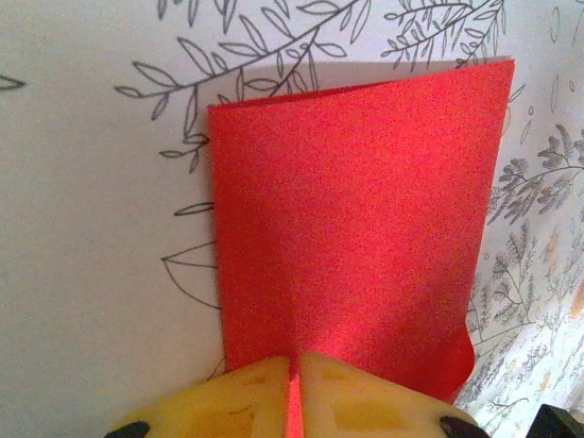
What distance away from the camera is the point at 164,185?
6.1 cm

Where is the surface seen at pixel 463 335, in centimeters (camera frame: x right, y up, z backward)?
(6.3, -4.3, -15.2)

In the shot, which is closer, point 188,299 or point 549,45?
point 188,299

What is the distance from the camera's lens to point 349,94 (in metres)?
0.077

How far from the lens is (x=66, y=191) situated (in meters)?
0.053

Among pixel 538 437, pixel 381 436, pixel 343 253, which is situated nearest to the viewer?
pixel 381 436

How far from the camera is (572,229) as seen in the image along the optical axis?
20.6cm

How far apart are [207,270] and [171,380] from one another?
22 mm

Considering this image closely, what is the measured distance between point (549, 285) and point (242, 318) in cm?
19.4

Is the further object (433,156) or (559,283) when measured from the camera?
(559,283)

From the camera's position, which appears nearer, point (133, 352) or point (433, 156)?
point (133, 352)

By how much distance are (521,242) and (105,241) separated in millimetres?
160

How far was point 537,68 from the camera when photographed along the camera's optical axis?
127 millimetres

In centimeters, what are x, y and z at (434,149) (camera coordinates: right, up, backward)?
(3.4, 1.7, -10.0)

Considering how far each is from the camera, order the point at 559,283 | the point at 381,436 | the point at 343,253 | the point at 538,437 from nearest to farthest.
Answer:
the point at 381,436, the point at 343,253, the point at 538,437, the point at 559,283

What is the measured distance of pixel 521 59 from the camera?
0.119m

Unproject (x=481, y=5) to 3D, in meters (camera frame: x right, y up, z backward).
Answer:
(0.045, 0.050, -0.098)

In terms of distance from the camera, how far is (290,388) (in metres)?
0.086

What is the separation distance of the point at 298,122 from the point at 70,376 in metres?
0.054

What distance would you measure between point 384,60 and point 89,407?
82 mm

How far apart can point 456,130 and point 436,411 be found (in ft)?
0.222

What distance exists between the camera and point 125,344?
0.215 ft

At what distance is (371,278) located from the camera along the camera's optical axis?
3.95 inches
